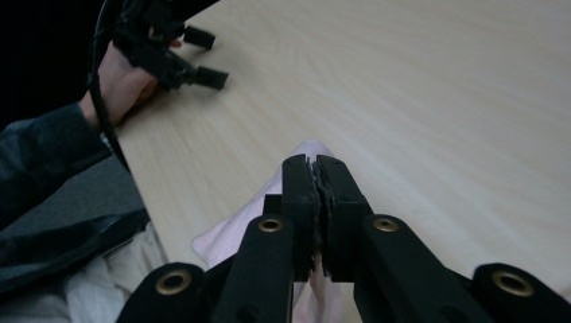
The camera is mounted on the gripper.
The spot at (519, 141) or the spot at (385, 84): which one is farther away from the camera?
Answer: The spot at (385, 84).
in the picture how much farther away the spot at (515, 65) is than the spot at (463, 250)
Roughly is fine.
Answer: That's about 8cm.
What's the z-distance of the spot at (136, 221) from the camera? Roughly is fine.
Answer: 36cm from the camera.
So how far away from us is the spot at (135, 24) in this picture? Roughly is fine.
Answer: Maybe 31cm.
